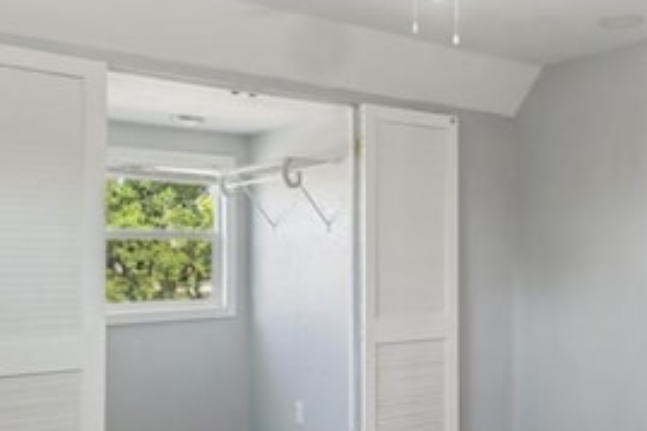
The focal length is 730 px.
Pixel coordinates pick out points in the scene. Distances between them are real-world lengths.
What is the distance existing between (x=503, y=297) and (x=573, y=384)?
67 centimetres

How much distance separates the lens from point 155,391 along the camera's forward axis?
15.7 ft

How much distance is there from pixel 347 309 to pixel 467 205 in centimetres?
95

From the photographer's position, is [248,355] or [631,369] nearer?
[631,369]

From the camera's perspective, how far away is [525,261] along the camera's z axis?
421 cm

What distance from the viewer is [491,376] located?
4213mm

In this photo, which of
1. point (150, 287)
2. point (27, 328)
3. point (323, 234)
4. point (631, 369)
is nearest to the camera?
point (27, 328)

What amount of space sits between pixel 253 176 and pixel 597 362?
2.47m

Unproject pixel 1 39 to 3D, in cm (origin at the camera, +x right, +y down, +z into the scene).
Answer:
(-120, -66, 307)

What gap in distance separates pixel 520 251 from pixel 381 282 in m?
0.99

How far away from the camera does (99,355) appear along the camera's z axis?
10.2 ft

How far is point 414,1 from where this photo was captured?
311 centimetres

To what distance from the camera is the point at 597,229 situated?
3.73 m

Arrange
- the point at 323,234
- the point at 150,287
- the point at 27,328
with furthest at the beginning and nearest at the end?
the point at 150,287 → the point at 323,234 → the point at 27,328

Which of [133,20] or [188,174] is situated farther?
[188,174]

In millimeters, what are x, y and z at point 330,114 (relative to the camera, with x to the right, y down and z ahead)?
(64, -565, 4205)

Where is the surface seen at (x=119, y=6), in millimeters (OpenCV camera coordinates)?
(-781, -823, 3104)

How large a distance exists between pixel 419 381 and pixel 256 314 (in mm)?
1496

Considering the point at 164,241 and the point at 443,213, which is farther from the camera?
the point at 164,241

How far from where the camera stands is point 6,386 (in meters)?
2.92

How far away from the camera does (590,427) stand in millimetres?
3723

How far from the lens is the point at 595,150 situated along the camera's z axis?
376 cm

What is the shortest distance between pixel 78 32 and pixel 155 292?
2247 millimetres
